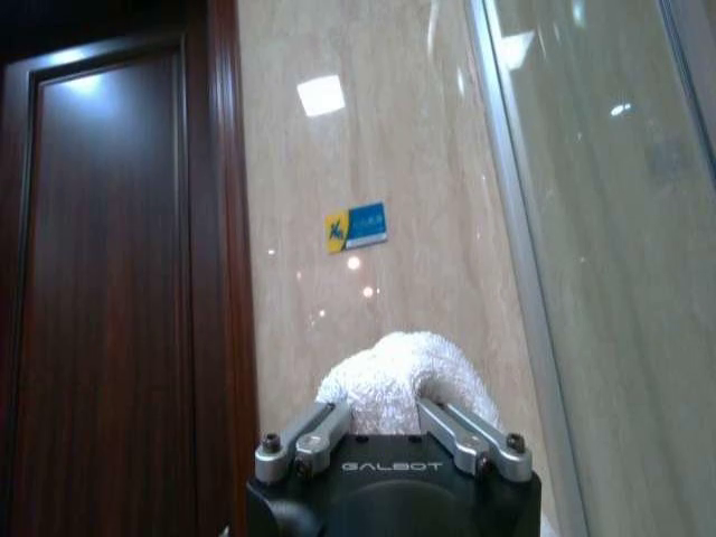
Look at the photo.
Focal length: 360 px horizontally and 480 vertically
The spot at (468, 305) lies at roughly 66.7 cm from the camera.
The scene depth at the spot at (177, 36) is 94.5 cm.
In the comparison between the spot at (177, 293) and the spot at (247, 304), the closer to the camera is the spot at (247, 304).
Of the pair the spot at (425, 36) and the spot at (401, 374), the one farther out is the spot at (425, 36).
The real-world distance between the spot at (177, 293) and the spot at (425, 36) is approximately 70.2 cm.
